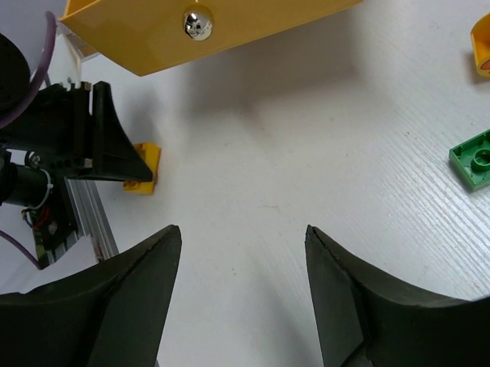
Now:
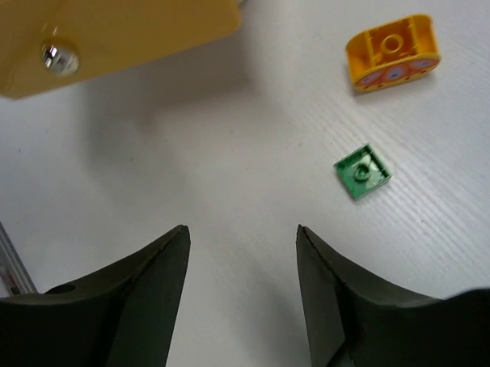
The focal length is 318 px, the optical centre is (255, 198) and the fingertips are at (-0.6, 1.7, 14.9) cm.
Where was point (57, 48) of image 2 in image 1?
[196, 15]
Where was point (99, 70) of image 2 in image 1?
[224, 42]
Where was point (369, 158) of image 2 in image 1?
out of view
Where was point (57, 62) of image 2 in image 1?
[194, 27]
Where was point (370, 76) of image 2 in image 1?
out of view
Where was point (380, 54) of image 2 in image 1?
out of view
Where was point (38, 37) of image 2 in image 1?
[182, 4]
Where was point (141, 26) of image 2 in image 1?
out of view
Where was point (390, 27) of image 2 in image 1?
out of view
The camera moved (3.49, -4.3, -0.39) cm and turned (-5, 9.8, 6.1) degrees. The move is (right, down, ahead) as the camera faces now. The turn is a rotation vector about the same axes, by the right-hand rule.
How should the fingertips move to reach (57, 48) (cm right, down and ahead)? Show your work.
Same point in image 1: (196, 15)
Lens distortion: small
Corrected for the turn = (196, 15) rotated by (5, -9.8, -6.1) degrees = (109, -24)
Parallax in y = -24 - 48 = -72 px
Pixels from centre = -24 - 198 = -222 px
Depth = (focal length * move down - pixels from centre * move ahead) / parallax = (318 * (-4.3) - (-222) * (-0.39)) / (-72) = (-1367.4 - 86.58) / (-72) = -1453.98 / (-72) = 20.2 cm
Right of the camera: about -12.8 cm
Down from the camera: about -9.7 cm
Offset = (right, down, depth) - fingertips = (-12.8, -9.7, 20.2) - (-0.6, 1.7, 14.9) = (-12.2, -11.4, 5.3) cm
Between the fingers? no
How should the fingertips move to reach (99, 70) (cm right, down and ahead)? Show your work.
Same point in image 1: (224, 42)
Lens distortion: small
Corrected for the turn = (224, 42) rotated by (5, -9.8, -6.1) degrees = (145, 7)
Parallax in y = 7 - 70 = -63 px
Pixels from centre = 7 - 198 = -191 px
Depth = (focal length * move down - pixels from centre * move ahead) / parallax = (318 * (-4.3) - (-191) * (-0.39)) / (-63) = (-1367.4 - 74.49) / (-63) = -1441.89 / (-63) = 22.9 cm
Right of the camera: about -11.4 cm
Down from the camera: about -9.4 cm
Offset = (right, down, depth) - fingertips = (-11.4, -9.4, 22.9) - (-0.6, 1.7, 14.9) = (-10.8, -11.1, 8.0) cm
Between the fingers? no
